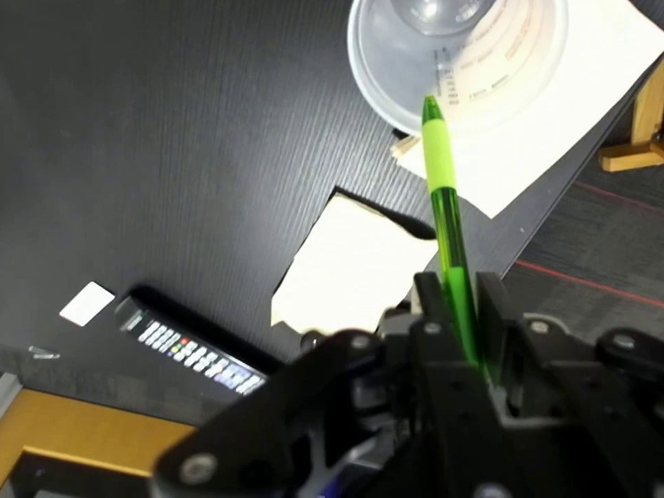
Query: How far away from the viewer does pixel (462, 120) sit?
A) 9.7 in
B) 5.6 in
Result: A) 9.7 in
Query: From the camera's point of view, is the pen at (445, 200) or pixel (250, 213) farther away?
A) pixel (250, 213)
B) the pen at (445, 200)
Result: A) pixel (250, 213)
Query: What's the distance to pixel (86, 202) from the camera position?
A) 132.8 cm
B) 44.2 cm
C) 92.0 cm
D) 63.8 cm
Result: B) 44.2 cm
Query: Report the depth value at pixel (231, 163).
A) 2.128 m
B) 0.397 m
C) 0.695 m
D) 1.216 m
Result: B) 0.397 m
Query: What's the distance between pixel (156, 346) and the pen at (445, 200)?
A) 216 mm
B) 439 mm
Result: B) 439 mm
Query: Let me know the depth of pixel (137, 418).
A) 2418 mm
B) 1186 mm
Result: A) 2418 mm
